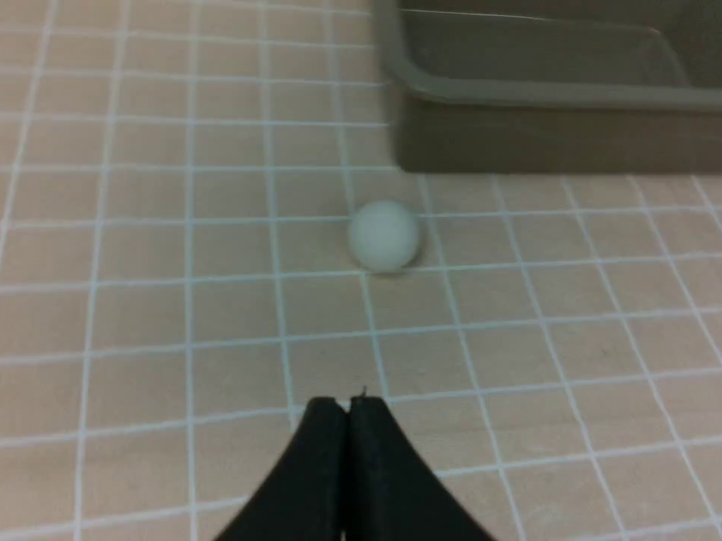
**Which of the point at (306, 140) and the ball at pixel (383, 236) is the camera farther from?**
The more distant is the point at (306, 140).

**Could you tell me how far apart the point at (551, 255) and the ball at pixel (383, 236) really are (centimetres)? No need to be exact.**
About 11 cm, straight-line.

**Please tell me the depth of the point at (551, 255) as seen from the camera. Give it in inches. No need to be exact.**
Its depth is about 16 in.

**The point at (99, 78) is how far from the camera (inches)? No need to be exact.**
That's 17 in.

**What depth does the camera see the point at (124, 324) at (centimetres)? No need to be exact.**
The point at (124, 324) sits about 34 cm away.

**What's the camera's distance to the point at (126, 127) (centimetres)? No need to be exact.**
That's 41 cm.

